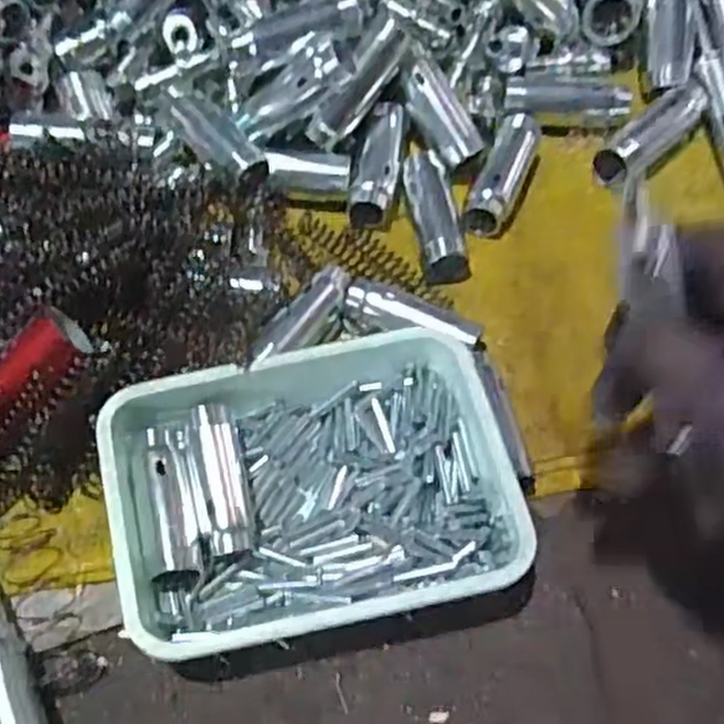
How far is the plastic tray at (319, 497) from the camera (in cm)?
35.3
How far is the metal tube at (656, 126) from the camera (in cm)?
43.4
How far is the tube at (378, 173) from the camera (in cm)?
42.7
